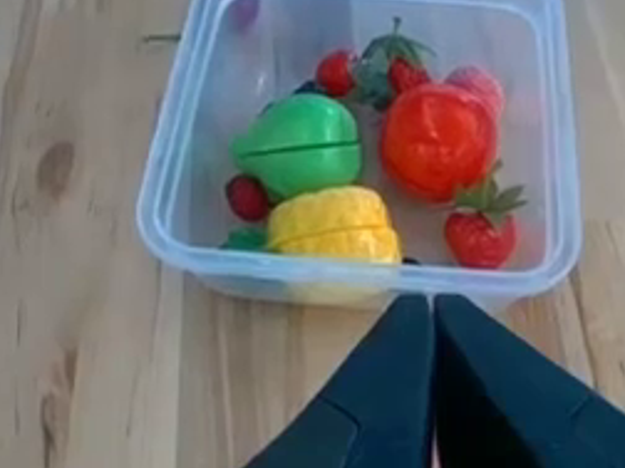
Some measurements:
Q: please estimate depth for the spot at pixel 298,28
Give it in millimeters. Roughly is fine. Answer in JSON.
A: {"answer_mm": 403}
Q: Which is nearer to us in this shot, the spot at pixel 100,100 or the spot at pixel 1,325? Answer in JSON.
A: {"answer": "spot at pixel 1,325"}
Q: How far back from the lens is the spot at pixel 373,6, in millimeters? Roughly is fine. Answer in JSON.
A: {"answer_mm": 392}
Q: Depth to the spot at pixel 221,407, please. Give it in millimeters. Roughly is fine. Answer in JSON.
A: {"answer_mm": 340}
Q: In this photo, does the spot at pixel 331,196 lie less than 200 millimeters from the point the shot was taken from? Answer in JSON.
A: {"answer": false}
